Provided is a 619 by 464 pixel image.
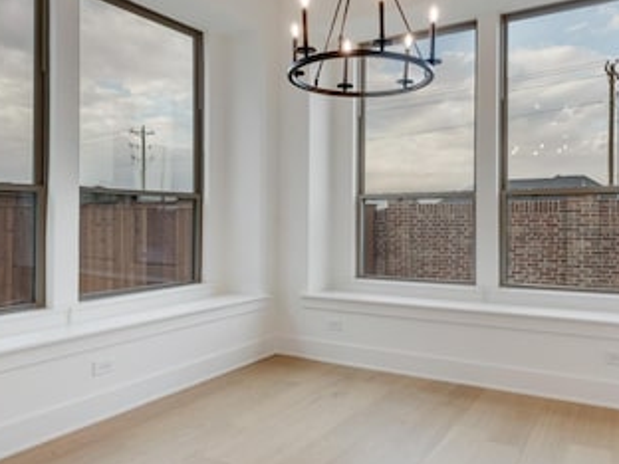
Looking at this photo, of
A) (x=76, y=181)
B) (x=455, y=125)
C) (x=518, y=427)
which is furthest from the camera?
(x=455, y=125)

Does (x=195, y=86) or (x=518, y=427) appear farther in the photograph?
(x=195, y=86)

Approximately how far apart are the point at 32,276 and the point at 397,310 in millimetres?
2563

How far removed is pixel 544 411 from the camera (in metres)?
3.17

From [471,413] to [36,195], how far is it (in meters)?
3.11

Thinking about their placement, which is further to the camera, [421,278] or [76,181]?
[421,278]

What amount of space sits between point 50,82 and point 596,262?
397 cm

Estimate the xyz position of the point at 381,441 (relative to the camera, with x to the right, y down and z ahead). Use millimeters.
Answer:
(421, 1165, 2860)

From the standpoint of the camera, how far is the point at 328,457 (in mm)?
2695

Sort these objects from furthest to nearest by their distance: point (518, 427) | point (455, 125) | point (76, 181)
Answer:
point (455, 125) > point (76, 181) > point (518, 427)

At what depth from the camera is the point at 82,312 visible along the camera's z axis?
360 cm

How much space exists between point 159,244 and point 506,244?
283 centimetres

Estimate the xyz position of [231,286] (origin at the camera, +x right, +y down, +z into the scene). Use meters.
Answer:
(-0.69, 0.49, 4.78)

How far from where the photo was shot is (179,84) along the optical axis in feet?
14.6

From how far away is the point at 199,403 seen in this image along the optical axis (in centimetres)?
353

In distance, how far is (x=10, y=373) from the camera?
2.89 m

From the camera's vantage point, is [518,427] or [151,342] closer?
[518,427]

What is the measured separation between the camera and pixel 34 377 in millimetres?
2995

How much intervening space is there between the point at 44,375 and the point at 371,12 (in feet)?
11.5

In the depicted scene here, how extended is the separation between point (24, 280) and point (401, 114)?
3163 millimetres

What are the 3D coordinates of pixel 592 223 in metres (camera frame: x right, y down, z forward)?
(2.12, -0.07, 3.61)

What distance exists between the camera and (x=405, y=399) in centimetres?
346

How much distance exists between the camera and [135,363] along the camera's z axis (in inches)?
139
